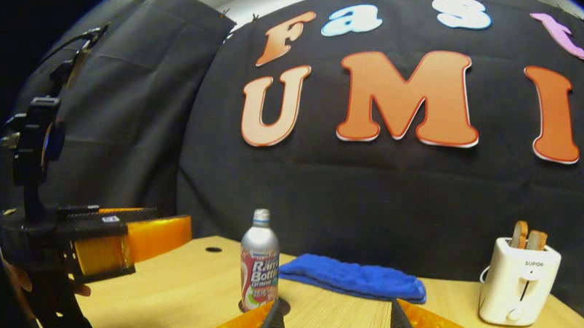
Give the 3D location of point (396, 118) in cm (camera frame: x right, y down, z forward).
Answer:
(25.6, -14.0, 54.0)

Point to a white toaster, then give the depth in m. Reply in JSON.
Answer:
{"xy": [517, 281], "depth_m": 0.177}

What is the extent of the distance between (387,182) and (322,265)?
11.29 inches

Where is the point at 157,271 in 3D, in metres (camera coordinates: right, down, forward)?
(-0.355, 0.278, 0.455)

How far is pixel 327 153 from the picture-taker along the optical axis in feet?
2.132

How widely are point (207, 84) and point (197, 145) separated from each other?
416 millimetres

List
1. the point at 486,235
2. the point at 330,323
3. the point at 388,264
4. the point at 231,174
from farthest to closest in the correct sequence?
the point at 231,174 > the point at 388,264 > the point at 486,235 > the point at 330,323

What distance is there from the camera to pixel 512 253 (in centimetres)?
21.0

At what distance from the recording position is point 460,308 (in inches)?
10.89

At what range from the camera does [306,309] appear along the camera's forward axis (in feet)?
1.123

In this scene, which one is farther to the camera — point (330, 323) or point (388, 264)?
point (388, 264)

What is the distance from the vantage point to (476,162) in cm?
40.3

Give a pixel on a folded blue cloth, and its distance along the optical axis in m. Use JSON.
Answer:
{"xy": [350, 277], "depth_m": 0.438}

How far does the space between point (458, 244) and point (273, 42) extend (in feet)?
3.707

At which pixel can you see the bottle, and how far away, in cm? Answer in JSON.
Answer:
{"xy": [259, 270], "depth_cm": 31.7}

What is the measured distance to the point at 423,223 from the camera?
47.2 cm

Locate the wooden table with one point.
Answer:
[448,313]

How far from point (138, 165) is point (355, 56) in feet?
3.194

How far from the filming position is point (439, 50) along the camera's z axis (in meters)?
0.482

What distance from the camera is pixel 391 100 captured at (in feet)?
1.811

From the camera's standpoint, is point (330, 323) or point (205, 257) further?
point (205, 257)
